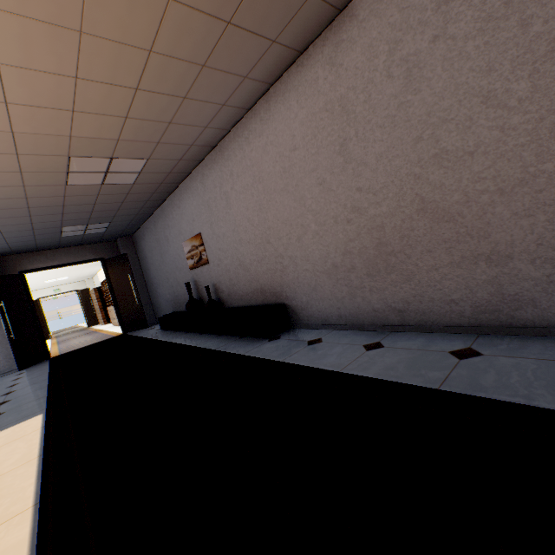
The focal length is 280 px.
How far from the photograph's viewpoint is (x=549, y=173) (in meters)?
1.77

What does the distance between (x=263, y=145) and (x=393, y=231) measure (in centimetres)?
208

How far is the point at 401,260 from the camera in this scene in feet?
8.58

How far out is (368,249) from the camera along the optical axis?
2.85 m

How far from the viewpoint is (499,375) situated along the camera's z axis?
5.42ft

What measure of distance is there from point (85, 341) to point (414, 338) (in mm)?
10987

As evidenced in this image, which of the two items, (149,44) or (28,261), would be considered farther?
(28,261)

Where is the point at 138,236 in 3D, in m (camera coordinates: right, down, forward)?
(-4.29, -1.27, 8.56)

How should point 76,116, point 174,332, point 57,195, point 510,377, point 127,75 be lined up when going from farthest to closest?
point 174,332
point 57,195
point 76,116
point 127,75
point 510,377

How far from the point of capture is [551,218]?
1.81 m

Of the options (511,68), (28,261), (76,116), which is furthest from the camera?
(28,261)

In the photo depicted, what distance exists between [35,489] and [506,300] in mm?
3479

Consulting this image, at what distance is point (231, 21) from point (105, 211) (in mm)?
5066

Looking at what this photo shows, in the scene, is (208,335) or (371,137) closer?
(371,137)

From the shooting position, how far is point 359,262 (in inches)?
117

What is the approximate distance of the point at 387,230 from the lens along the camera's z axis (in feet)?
8.70

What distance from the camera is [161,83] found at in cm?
277

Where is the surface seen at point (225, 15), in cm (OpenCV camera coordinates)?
(-41, -210, 222)

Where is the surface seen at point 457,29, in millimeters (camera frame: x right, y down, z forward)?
(1256, -1735, 1938)

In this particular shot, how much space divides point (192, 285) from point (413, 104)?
5.40 meters

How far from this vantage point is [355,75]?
2.53 m

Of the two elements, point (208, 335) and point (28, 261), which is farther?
point (28, 261)

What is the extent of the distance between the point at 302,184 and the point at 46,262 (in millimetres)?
8324
